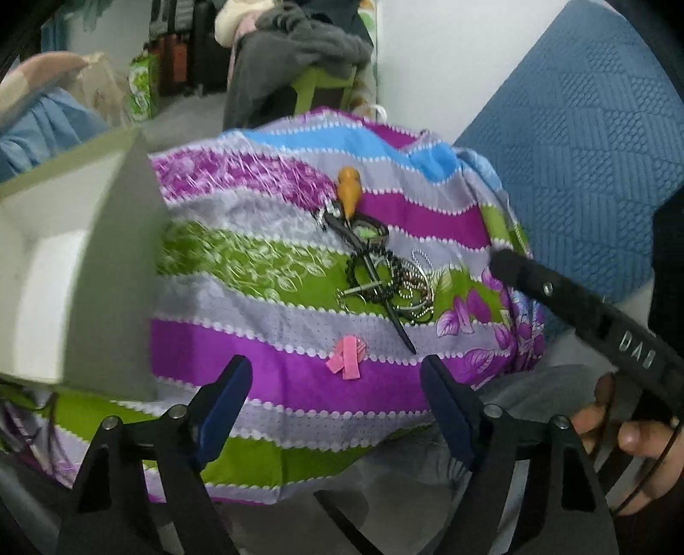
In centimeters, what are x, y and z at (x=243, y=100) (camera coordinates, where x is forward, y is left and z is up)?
(58.9, 27.1, 54.1)

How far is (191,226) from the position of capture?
217 mm

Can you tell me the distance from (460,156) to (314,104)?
477 mm

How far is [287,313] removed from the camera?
8.36 inches

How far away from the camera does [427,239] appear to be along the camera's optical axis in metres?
0.312

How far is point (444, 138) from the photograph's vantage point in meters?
0.486

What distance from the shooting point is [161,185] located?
0.728ft

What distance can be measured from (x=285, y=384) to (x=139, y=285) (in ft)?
0.430

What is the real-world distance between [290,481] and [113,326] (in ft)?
0.552

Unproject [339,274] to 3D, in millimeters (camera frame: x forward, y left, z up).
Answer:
(243, -3, 11)

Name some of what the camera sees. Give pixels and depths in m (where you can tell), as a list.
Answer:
- open pale box [63, 264]
- pink ribbon pin [346, 362]: 0.196 m
- blue quilted sofa [590, 162]
- patterned bangle [372, 231]

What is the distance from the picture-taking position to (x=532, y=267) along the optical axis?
0.107 metres

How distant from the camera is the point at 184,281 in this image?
189 millimetres

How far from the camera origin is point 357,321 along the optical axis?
224 millimetres

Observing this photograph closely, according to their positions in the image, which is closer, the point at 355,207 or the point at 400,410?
the point at 400,410

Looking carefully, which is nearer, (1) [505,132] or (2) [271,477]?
(2) [271,477]

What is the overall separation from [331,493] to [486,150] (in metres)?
0.740
